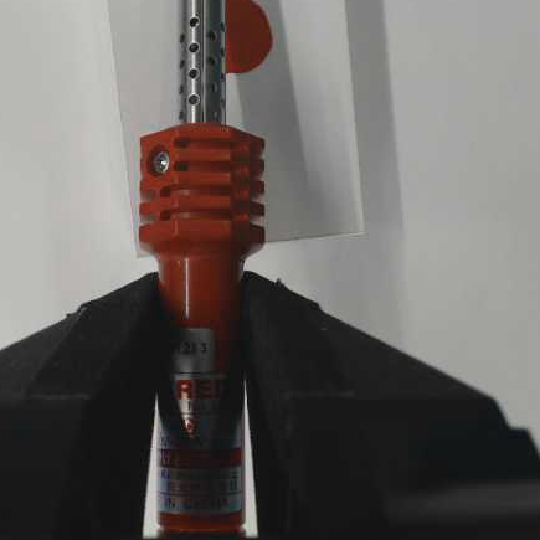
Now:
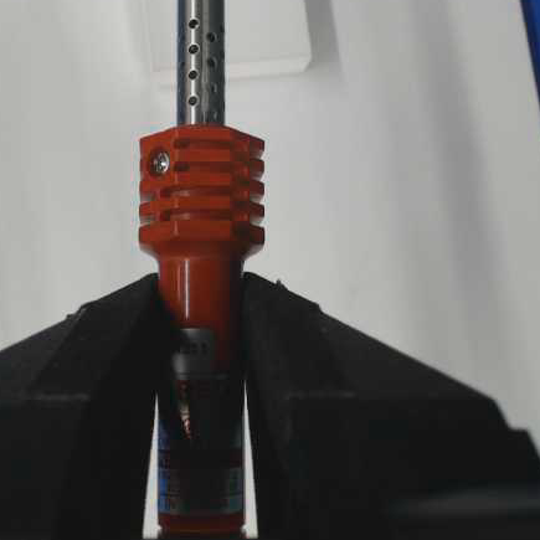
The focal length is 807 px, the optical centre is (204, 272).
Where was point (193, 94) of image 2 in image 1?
moved
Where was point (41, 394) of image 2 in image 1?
on the gripper
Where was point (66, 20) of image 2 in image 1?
[18, 151]
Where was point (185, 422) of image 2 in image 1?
moved
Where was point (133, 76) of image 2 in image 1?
[113, 233]
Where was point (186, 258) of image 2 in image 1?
moved
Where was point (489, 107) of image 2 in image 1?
out of view
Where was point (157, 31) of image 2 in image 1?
hidden
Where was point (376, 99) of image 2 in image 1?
[448, 265]
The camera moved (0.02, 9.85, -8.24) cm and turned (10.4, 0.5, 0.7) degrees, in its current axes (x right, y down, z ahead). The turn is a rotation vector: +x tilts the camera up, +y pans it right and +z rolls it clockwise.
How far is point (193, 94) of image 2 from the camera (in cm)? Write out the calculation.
Same point in image 1: it moved, so can't triangulate
Depth by eye ≈ 15.5 cm
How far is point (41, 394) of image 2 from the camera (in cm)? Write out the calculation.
Same point in image 1: it moves with the camera, so can't triangulate
Depth by eye ≈ 8.4 cm
